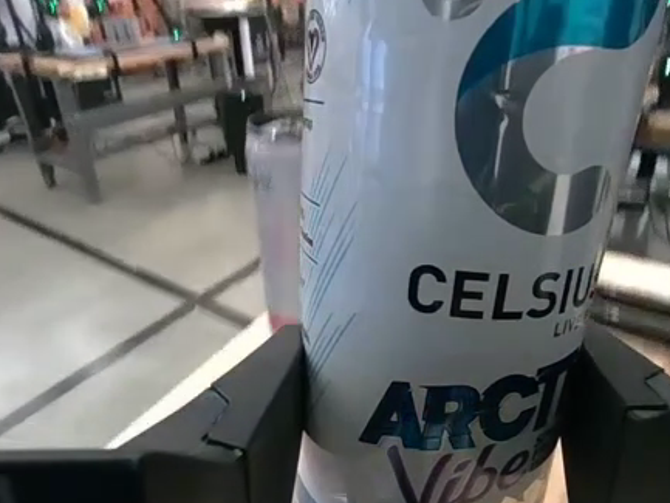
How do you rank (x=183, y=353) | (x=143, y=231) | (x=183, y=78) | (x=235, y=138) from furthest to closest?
(x=183, y=78), (x=235, y=138), (x=143, y=231), (x=183, y=353)

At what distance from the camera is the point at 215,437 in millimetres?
60

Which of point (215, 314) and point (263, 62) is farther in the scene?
point (263, 62)

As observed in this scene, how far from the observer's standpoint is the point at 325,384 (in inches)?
3.37

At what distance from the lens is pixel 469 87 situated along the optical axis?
64mm

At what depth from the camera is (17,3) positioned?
3.075 m

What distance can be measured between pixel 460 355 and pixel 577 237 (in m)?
0.024

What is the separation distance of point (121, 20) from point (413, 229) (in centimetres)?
365.5

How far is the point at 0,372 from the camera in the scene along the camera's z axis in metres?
1.815

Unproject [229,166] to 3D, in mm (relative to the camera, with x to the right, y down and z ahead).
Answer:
(-733, -594, 3545)

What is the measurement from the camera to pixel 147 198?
3117mm

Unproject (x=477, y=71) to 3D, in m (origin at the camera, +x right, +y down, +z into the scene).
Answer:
(0.018, -0.023, 0.063)

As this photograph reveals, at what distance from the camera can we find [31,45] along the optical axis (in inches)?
119.22

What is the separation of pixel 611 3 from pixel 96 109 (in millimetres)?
3367

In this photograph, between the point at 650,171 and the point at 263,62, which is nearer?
the point at 650,171

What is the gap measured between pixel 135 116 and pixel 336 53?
3422 millimetres

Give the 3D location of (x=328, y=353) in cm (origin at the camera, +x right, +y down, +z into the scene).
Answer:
(-0.1, 1.7, 8.3)

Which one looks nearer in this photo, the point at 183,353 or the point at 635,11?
the point at 635,11

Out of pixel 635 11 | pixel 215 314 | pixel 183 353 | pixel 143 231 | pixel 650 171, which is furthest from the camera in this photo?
pixel 143 231

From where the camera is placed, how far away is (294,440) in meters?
0.086

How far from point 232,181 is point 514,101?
10.911 ft

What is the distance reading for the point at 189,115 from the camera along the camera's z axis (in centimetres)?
371.9

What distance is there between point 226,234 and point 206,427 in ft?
8.727
